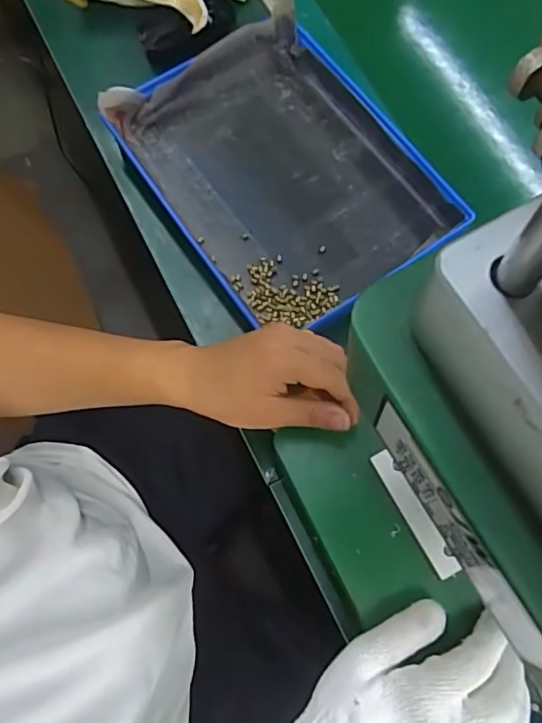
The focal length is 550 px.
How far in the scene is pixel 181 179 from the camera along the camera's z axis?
595 mm

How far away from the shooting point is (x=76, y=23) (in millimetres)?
706

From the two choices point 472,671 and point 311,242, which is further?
point 311,242

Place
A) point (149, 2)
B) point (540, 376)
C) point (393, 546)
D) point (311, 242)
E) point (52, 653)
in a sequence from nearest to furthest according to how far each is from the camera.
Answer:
1. point (540, 376)
2. point (52, 653)
3. point (393, 546)
4. point (311, 242)
5. point (149, 2)

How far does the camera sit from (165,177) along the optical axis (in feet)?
1.960

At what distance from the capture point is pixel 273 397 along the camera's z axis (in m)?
0.388

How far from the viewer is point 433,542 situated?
0.388m

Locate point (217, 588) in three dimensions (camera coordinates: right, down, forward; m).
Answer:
(-0.062, 0.274, 0.653)

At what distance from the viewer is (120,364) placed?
42.1 cm

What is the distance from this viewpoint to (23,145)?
1.585 meters

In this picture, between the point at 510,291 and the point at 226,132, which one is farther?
the point at 226,132

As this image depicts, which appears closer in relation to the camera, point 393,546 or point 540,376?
point 540,376

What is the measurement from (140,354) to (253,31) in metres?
0.409

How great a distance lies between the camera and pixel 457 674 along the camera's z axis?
13.16 inches

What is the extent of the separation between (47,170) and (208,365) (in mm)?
1382

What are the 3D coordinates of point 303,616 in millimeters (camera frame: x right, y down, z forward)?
(39, 297, 624)

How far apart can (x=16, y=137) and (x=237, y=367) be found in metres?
1.510

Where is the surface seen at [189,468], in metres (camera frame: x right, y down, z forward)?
(-0.101, 0.139, 0.705)

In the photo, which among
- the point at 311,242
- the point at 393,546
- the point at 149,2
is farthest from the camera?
the point at 149,2

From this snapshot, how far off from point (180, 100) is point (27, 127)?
3.816ft

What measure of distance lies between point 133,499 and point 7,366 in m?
0.216

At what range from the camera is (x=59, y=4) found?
0.697 meters

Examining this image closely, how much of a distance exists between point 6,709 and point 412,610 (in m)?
0.244
